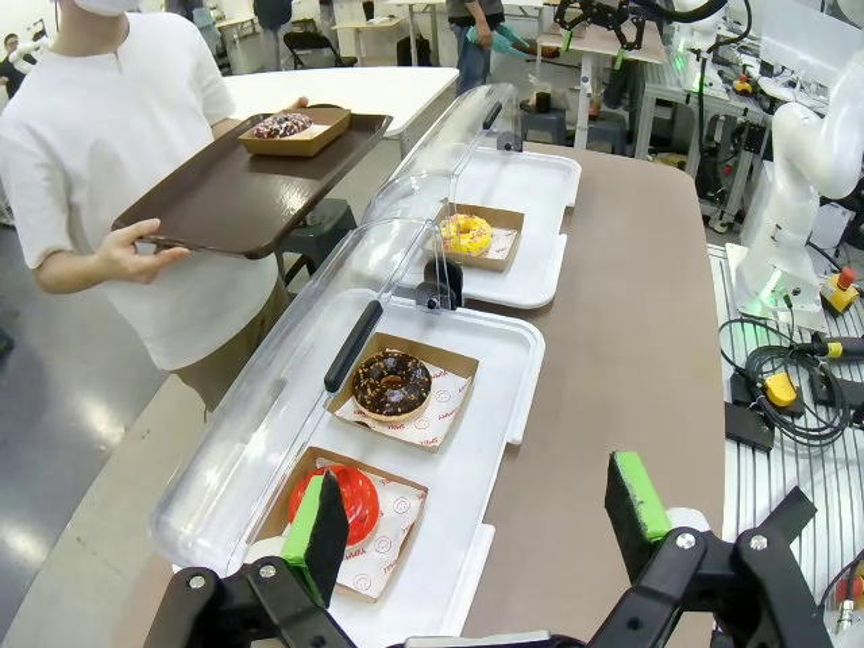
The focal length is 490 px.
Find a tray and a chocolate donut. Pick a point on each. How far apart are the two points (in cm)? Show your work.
Tray: pixel (232, 201), depth ≈ 55.0 cm
Chocolate donut: pixel (392, 384), depth ≈ 56.2 cm
Difference across the image ≈ 29.4 cm
Depth difference = 56.2 - 55.0 = 1.2 cm
Total distance = sqrt(difference across the image^2 + depth difference^2) = sqrt(29.4^2 + 1.2^2) = 29.4 cm
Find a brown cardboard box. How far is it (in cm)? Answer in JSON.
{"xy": [454, 363], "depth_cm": 59.3}
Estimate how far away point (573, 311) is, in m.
0.67
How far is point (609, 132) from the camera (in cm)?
226.0
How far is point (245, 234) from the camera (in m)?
0.50
